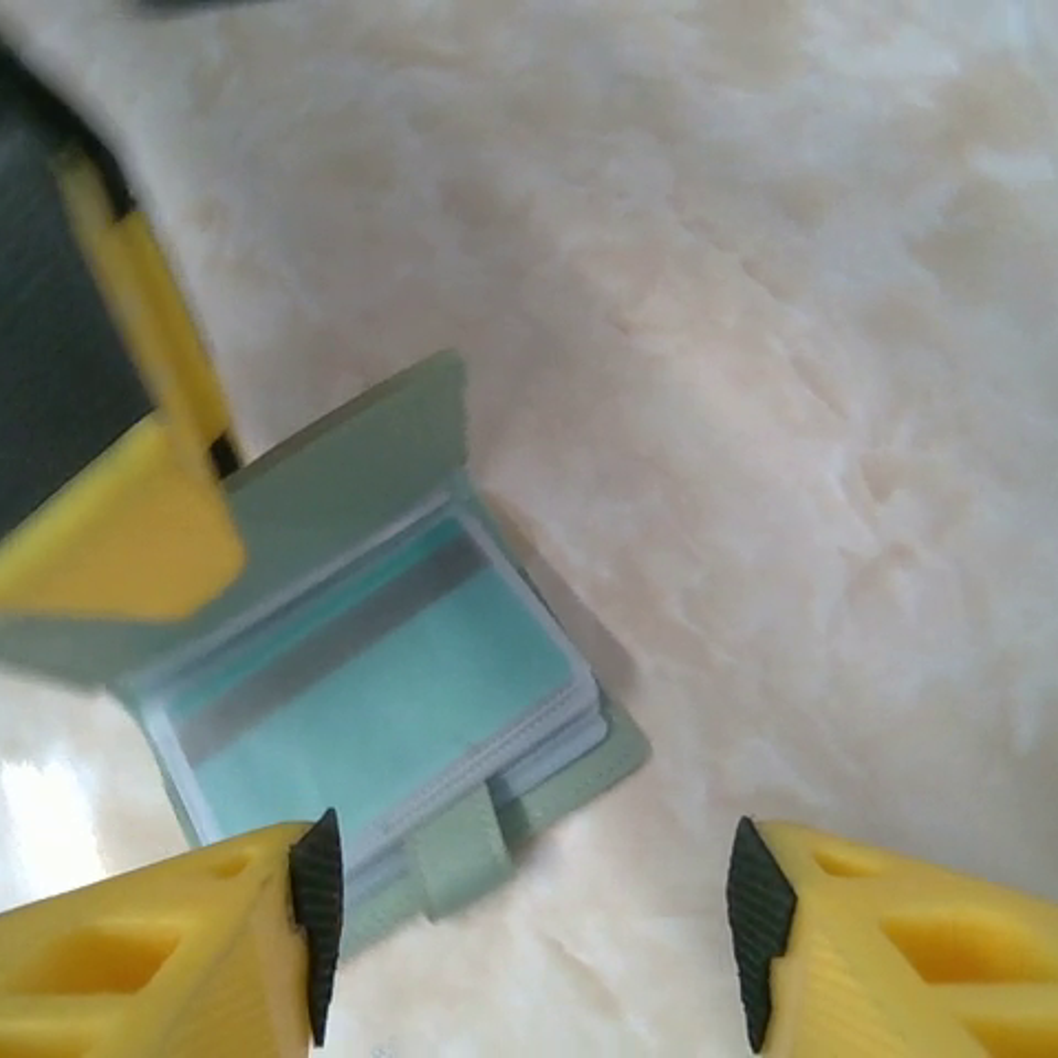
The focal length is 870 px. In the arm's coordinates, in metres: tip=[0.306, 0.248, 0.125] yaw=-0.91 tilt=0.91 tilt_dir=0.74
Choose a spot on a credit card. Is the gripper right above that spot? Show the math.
Credit card: at (386, 695)
Where the gripper would land: (583, 915)
Error right in the picture ≈ -0.045 m
Error up in the picture ≈ 0.049 m
Picture right, in the arm's axes = (cos(yaw), sin(yaw)) = (cos(-0.91), sin(-0.91)) = (0.614, -0.790)
Picture up, in the arm's axes = (-sin(yaw), cos(yaw)) = (0.790, 0.614)
Move = error right · picture right + error up · picture up = -0.045 · (0.614, -0.790) + 0.049 · (0.790, 0.614) = (0.011, 0.066) m
Goal = tip + move = (0.306, 0.248) + (0.011, 0.066) = (0.317, 0.314) m
Length of the move = √(0.011² + 0.066²) = 0.067 m
Lined up (within 0.02 m)? 0.067 ≥ 0.02, so no
